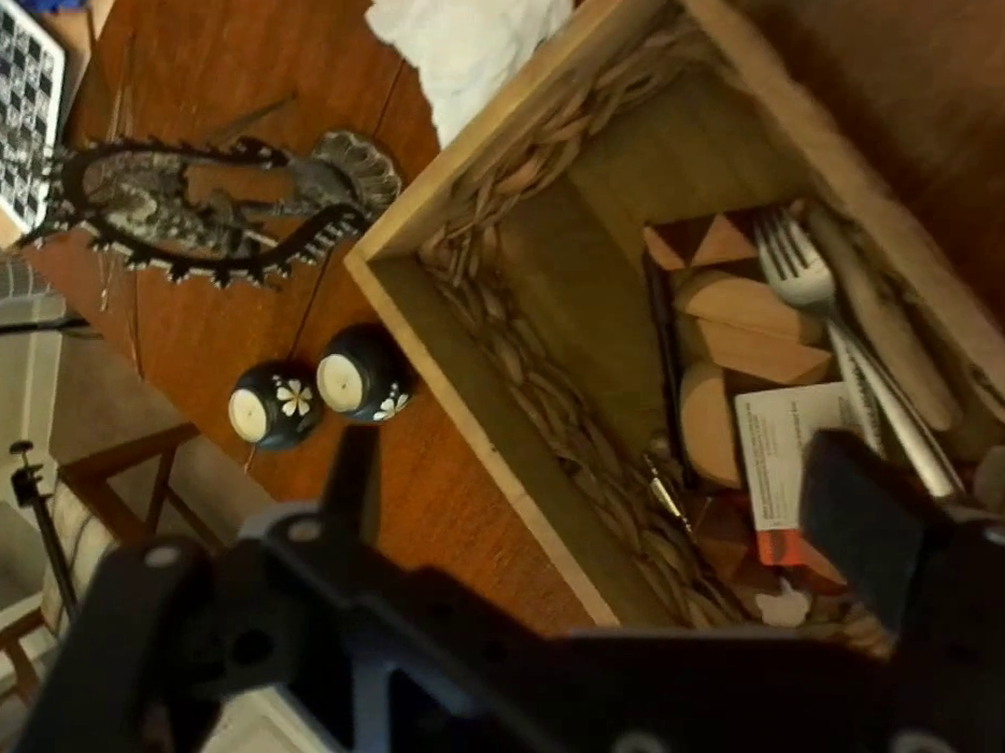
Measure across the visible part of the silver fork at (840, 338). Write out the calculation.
Actual size: about 15.7 cm
Endpoints: (758, 215), (946, 496)
Apparent size = sqrt((946 - 758)^2 + (496 - 215)^2) = 338 px
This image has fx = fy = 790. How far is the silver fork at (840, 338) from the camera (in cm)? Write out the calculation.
Depth = focal length * actual size / apparent size = 790 * 15.7 / 338 = 36.7 cm
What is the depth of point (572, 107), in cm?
36.8
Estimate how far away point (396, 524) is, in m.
0.610
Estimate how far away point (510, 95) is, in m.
0.333
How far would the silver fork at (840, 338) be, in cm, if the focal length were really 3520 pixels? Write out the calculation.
Depth = focal length * actual size / apparent size = 3520 * 15.7 / 338 = 163.5 cm
